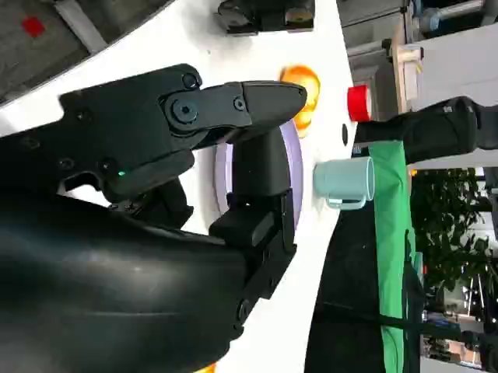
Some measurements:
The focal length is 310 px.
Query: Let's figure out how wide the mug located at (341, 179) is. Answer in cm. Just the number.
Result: 10.9
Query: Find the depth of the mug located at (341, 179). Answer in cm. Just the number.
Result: 52.8
